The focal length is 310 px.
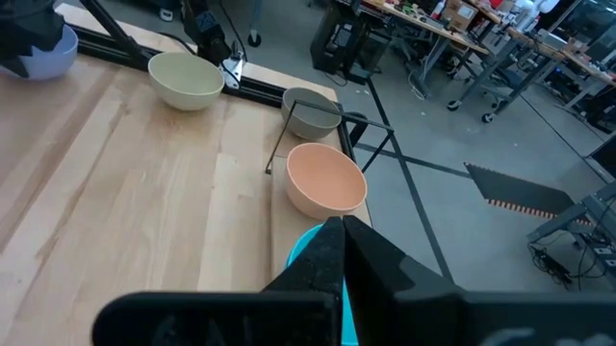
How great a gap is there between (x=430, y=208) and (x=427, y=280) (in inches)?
91.04

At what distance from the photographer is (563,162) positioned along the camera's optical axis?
3.834m

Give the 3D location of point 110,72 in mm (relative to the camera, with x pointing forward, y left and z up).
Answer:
(661, 427, 219)

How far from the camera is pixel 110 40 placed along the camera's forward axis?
0.694 m

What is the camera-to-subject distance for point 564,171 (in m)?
3.638

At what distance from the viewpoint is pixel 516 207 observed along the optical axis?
2.670m

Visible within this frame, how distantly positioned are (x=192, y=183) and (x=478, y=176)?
2.829 metres

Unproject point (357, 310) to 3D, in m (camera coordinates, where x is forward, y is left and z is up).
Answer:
(0.083, -0.013, -0.037)

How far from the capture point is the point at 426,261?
6.022ft

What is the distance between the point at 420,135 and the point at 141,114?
8.794ft

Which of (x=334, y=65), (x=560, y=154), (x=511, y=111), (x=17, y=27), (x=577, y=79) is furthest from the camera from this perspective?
(x=577, y=79)

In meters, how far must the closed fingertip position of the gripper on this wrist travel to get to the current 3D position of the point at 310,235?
0.306

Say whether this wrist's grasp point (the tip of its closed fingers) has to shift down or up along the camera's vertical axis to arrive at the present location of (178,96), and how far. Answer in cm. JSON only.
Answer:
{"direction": "up", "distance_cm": 17.1}

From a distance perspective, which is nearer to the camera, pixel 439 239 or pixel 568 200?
pixel 439 239

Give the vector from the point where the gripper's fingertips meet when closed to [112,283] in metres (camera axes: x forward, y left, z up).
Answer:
(0.293, 0.268, -0.123)

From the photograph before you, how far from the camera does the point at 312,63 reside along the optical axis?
3.074 meters

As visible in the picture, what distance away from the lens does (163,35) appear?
2.697ft

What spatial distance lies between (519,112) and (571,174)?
1.258 m

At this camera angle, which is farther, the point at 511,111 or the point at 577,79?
the point at 577,79

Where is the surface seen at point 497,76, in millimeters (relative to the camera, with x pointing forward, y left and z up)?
(4088, -2489, 1304)

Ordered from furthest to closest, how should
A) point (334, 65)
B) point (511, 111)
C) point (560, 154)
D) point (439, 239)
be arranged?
point (511, 111), point (560, 154), point (334, 65), point (439, 239)

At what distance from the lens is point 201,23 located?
653 millimetres

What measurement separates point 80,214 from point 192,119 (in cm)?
29.2

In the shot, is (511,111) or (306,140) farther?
(511,111)

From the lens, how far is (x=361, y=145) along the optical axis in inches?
94.78

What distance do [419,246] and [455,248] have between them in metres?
0.303

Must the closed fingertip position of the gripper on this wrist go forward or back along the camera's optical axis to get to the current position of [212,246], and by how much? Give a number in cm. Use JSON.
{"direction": "forward", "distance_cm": 37.9}
